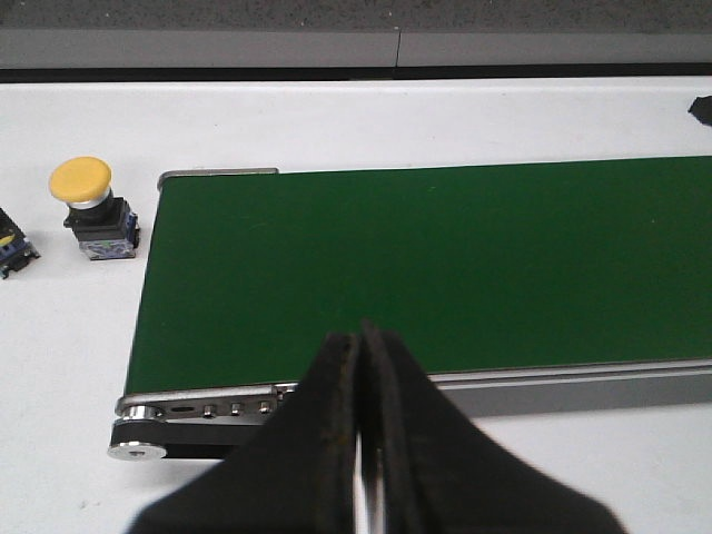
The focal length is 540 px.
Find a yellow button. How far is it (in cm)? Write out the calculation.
Pixel: (82, 178)
Edges: (50, 179), (110, 179)
Span in the image = 110 - 50 = 60 px
Real span ≈ 3.8 cm
Depth = focal length * real span / span in the image = 540 * 3.8 / 60 = 34.2 cm
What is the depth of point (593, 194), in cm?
36.8
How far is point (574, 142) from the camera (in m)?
0.497
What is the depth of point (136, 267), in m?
0.408
